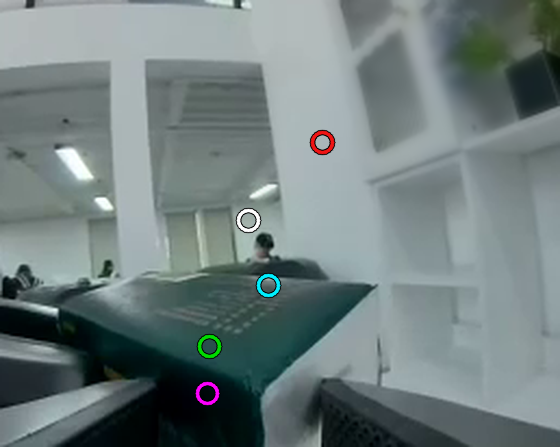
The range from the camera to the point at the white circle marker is 528.5 cm.
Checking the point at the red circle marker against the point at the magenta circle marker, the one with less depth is the point at the magenta circle marker.
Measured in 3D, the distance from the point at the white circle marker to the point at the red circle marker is 382.8 cm.
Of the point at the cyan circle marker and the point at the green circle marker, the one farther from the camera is the point at the cyan circle marker.
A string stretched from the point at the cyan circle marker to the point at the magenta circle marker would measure 5.6 cm.
